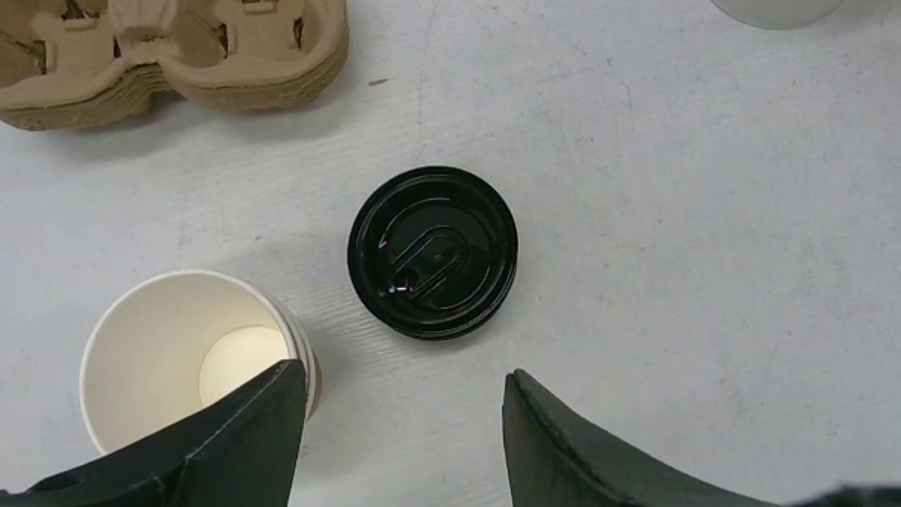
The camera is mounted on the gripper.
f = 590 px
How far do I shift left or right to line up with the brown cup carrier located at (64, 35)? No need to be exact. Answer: Roughly 21 centimetres left for the brown cup carrier located at (64, 35).
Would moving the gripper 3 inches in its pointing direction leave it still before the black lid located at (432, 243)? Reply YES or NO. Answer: YES
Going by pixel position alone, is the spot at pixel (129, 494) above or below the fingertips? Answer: In the picture, the spot at pixel (129, 494) is below the fingertips.
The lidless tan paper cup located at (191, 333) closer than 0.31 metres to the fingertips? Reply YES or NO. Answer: YES
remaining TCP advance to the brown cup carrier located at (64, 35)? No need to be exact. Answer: Looks like 26 centimetres.
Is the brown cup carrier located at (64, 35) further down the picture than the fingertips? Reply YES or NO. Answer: NO.
